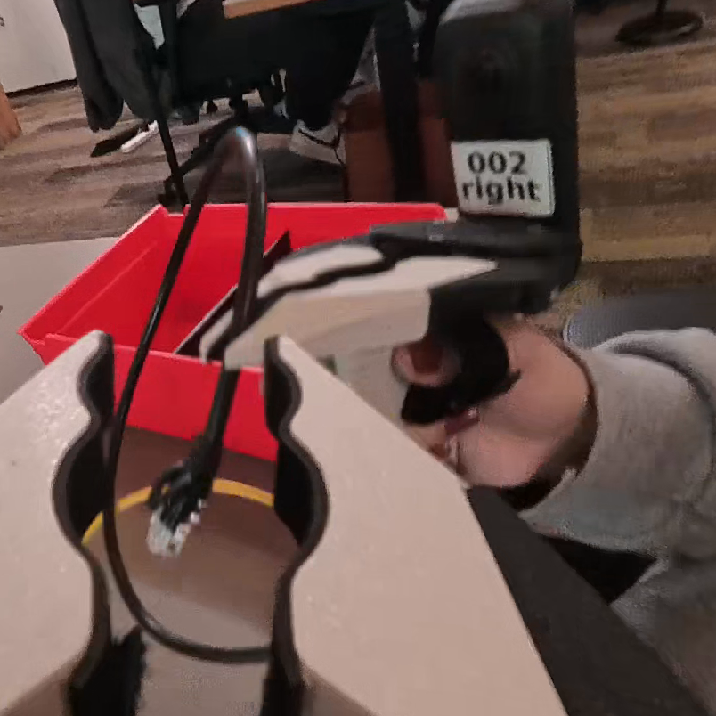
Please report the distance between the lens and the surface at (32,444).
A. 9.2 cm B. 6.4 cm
A. 9.2 cm
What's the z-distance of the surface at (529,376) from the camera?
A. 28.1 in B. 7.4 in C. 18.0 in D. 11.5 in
D. 11.5 in
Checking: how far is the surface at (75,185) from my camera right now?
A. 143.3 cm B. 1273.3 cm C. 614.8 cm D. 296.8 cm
D. 296.8 cm
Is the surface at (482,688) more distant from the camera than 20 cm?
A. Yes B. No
B. No
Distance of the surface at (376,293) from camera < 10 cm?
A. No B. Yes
A. No
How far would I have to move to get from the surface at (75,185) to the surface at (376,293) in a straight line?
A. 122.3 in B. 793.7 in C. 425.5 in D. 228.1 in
A. 122.3 in
